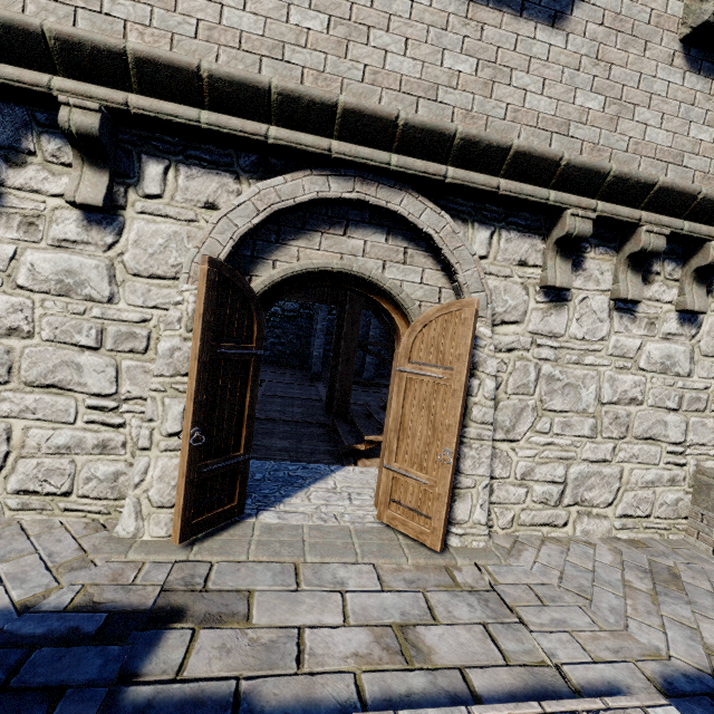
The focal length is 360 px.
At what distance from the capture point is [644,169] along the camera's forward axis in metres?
4.00

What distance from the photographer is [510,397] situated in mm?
4355

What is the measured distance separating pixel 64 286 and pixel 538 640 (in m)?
5.22

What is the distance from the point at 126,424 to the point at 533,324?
4.67 meters

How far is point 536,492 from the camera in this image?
14.8 feet

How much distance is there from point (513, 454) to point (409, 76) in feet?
14.1

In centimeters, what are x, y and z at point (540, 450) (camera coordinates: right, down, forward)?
(231, 117, 448)

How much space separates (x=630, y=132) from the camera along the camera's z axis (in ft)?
12.9

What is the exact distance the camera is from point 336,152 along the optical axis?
3486 mm

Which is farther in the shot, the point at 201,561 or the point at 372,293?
the point at 372,293

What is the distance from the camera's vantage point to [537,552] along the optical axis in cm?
418

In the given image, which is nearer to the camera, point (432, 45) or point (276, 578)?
point (276, 578)

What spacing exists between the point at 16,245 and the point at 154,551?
10.3ft

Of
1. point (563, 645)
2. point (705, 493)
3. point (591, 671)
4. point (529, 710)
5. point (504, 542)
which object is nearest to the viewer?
point (529, 710)

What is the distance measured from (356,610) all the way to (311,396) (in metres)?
9.51

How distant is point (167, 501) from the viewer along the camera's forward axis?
3506 millimetres

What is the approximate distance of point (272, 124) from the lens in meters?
3.43

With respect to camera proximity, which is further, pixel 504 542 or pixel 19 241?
pixel 504 542

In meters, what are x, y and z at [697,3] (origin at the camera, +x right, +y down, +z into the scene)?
(3.60, -3.73, 3.78)

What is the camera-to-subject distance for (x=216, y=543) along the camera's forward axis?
3.51 metres

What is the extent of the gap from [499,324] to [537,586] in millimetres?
2753

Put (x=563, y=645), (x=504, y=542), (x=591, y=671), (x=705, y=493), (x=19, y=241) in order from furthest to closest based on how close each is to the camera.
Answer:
(x=705, y=493) → (x=504, y=542) → (x=19, y=241) → (x=563, y=645) → (x=591, y=671)

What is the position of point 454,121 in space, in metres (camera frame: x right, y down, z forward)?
(0.98, -2.37, 3.59)
